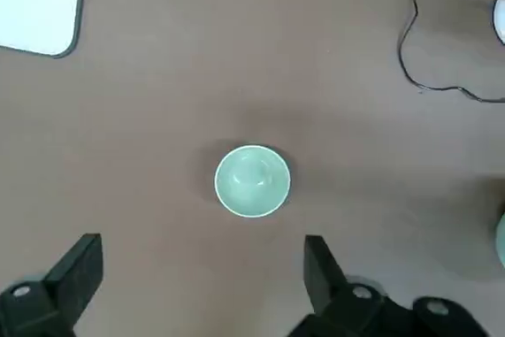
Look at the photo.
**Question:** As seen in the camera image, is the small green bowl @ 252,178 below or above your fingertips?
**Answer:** above

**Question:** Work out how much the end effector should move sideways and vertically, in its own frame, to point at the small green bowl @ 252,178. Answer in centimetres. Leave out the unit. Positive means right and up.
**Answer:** [5, -9]

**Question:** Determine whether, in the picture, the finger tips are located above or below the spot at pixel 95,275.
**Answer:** above

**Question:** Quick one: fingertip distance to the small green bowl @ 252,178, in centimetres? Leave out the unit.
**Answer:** 43

